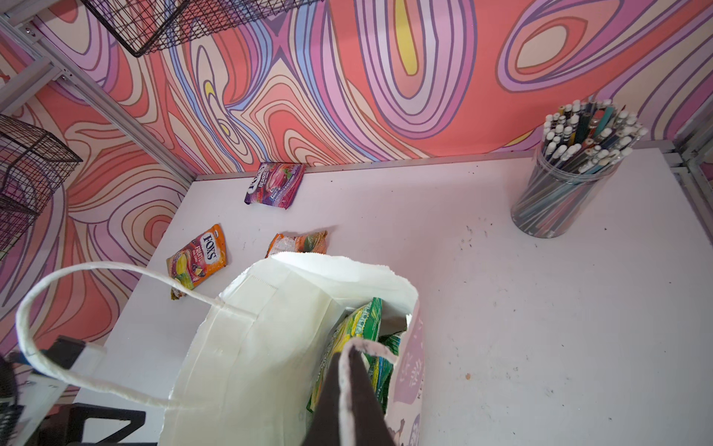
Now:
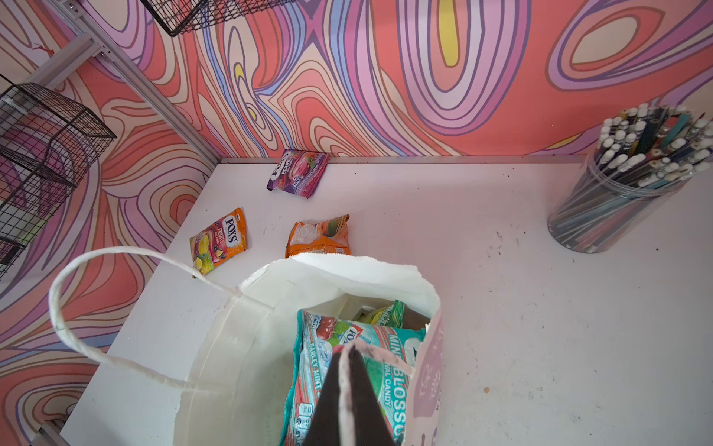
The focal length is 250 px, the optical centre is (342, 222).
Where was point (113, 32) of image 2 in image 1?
[75, 55]
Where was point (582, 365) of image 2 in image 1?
[550, 342]
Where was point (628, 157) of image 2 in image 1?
[567, 147]
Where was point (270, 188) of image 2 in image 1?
[247, 202]
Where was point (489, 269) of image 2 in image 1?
[462, 261]
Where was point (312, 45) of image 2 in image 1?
[280, 60]
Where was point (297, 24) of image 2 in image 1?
[263, 41]
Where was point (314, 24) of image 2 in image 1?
[280, 40]
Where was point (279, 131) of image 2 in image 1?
[254, 145]
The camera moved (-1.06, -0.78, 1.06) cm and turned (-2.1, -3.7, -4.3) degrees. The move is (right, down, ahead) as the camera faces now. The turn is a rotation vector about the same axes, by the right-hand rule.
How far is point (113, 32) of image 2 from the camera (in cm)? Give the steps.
In image 1: (75, 55)
Lens distortion: small, but non-square pixels can throw off triangulation
Depth by eye ≈ 57.5 cm
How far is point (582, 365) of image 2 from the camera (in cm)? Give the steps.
In image 1: (550, 342)
Lens distortion: small, but non-square pixels can throw off triangulation
Depth by eye ≈ 32.2 cm
